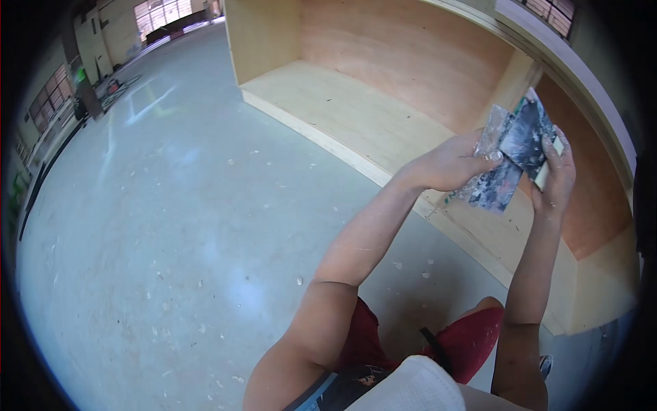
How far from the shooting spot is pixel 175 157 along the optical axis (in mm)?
935

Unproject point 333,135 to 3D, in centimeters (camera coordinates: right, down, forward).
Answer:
(2.0, -32.0, 95.4)

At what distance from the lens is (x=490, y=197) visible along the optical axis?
0.229m

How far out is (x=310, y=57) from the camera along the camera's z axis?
1.338 meters

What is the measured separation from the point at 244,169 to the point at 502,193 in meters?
0.964

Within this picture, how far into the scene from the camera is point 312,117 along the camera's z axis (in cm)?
101.6

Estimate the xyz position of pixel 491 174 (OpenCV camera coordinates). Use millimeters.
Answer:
(211, -38, 212)

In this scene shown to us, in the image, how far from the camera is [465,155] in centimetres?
19.7

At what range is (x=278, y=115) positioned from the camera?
1111 millimetres

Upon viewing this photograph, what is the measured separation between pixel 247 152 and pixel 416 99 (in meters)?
1.011

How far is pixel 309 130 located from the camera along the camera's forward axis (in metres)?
1.025

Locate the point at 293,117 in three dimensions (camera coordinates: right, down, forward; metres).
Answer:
(-0.196, -0.464, 1.059)

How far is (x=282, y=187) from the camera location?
83.7cm

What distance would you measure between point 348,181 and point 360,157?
5.60 inches

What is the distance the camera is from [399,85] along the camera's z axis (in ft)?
3.560
